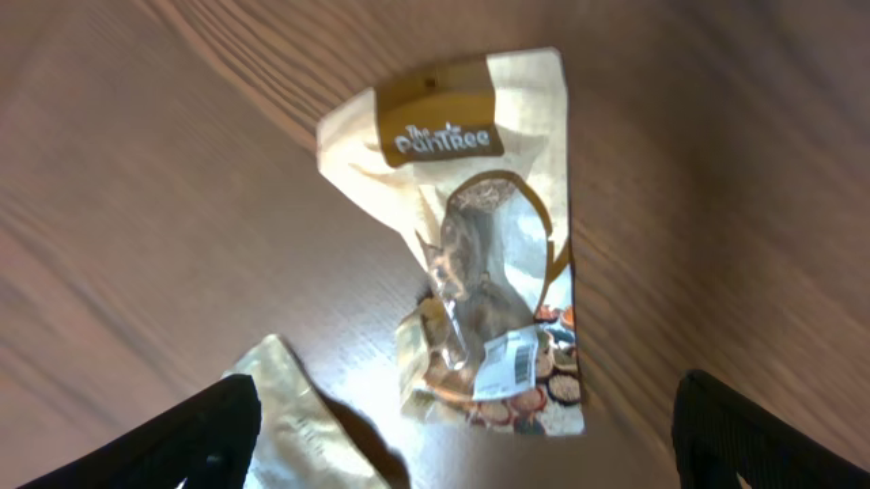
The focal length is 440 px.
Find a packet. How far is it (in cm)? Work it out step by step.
Pixel: (442, 143)
Opposite edges: (439, 65), (458, 421)
Apparent size = √((458 − 439)² + (421 − 65)²) = 357 px
Actual size ≈ 21.3 cm
Depth = focal length × actual size ÷ apparent size = 440 × 21.3 ÷ 357 = 26.3 cm
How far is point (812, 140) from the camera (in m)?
0.257
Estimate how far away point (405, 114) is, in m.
0.251
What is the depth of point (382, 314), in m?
0.290
